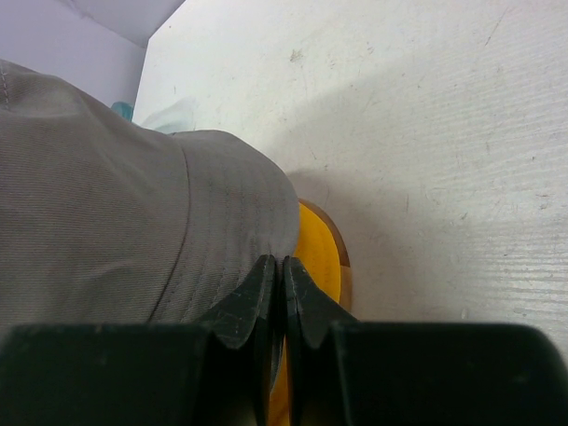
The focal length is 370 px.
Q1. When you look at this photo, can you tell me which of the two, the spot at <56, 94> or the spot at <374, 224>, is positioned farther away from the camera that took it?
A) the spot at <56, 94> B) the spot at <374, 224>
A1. B

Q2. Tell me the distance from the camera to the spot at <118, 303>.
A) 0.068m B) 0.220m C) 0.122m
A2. C

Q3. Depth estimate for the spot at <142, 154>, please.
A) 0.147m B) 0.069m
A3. A

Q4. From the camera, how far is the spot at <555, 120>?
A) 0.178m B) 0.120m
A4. A

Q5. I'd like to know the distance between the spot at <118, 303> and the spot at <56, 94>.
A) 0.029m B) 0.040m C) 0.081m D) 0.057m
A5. C

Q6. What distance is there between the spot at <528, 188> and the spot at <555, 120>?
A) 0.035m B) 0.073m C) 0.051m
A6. A

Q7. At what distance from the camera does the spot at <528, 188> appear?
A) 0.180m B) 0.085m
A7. A

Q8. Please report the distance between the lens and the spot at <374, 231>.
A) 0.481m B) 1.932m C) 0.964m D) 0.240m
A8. D

